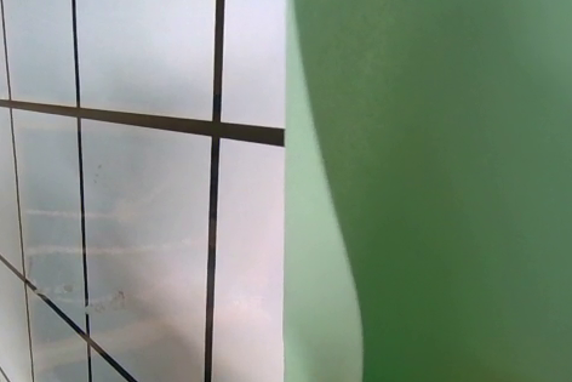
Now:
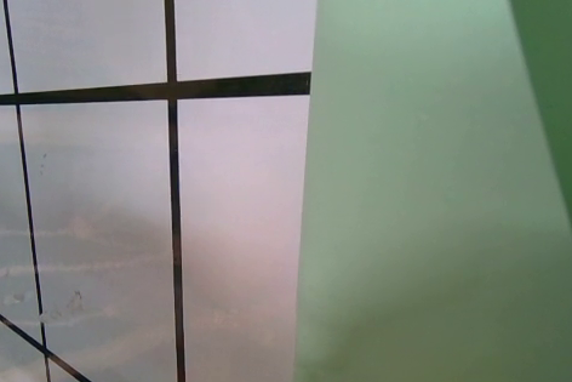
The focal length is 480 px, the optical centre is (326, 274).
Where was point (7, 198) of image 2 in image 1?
[64, 197]
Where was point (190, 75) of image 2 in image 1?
[231, 119]
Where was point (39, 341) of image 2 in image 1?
[83, 328]
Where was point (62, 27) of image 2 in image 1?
[123, 58]
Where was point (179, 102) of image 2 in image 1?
[222, 140]
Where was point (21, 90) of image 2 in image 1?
[82, 105]
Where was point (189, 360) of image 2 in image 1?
[214, 363]
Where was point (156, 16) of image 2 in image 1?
[206, 63]
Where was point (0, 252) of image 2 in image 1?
[54, 244]
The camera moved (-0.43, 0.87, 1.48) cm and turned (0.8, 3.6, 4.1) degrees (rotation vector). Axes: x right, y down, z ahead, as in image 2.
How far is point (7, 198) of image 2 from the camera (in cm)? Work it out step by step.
In image 1: (64, 197)
Lens distortion: small
Without the rotation = (64, 197) rotated by (-0.8, -3.6, -4.1) degrees = (19, 222)
Parallax in y = 222 - 198 = 24 px
Pixels from centre = 222 - 274 = -52 px
Depth = (focal length * move down - pixels from centre * move ahead) / parallax = (480 * 0.87 - (-52) * 1.48) / 24 = (417.6 - (-76.96)) / 24 = 494.56 / 24 = 20.6 cm
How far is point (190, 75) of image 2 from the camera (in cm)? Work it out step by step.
In image 1: (231, 119)
Lens distortion: small
Without the rotation = (231, 119) rotated by (-0.8, -3.6, -4.1) degrees = (189, 132)
Parallax in y = 132 - 75 = 57 px
Pixels from centre = 132 - 274 = -142 px
Depth = (focal length * move down - pixels from centre * move ahead) / parallax = (480 * 0.87 - (-142) * 1.48) / 57 = (417.6 - (-210.16)) / 57 = 627.76 / 57 = 11.0 cm
